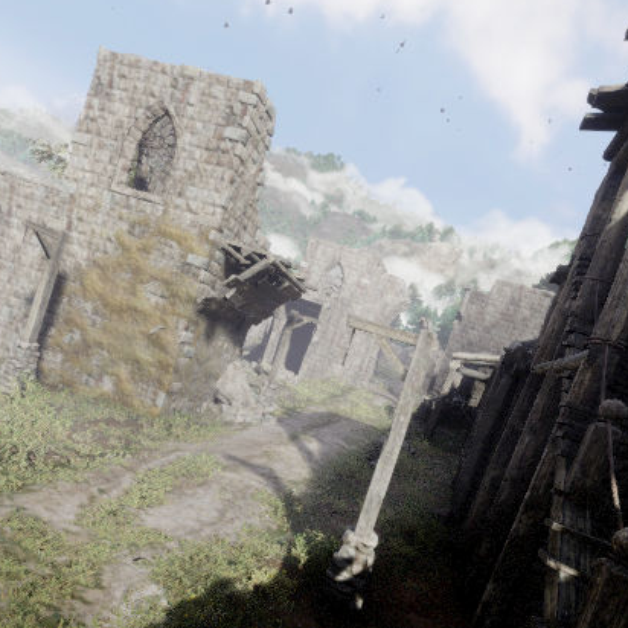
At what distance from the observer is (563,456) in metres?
6.23

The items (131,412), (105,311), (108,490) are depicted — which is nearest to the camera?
(108,490)

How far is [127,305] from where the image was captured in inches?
646

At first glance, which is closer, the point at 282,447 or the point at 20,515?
the point at 20,515

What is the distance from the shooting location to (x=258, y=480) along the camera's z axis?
12317 mm

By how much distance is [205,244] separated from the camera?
16229mm

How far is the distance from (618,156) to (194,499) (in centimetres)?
1185

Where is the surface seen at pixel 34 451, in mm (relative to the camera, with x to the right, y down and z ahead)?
(-6446, 3201, 10771)

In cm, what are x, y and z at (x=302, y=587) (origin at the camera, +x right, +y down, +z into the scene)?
(-20, 474, 784)

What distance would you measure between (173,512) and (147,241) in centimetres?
1022

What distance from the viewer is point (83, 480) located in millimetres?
9093

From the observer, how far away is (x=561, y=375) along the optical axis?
317 inches

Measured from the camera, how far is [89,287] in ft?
55.0

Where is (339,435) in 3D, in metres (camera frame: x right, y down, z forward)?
(1.08, 5.36, 20.74)

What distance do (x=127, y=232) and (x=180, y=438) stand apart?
7281mm

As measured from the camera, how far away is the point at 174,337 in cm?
1592

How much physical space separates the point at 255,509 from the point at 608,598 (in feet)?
25.9

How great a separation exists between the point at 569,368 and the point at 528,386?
362 centimetres

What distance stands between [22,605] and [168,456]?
22.5 feet

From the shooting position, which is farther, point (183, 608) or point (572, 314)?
point (572, 314)

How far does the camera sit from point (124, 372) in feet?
52.7

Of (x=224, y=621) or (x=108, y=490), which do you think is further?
(x=108, y=490)

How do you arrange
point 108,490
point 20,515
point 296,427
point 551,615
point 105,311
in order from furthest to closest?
point 296,427 → point 105,311 → point 108,490 → point 20,515 → point 551,615
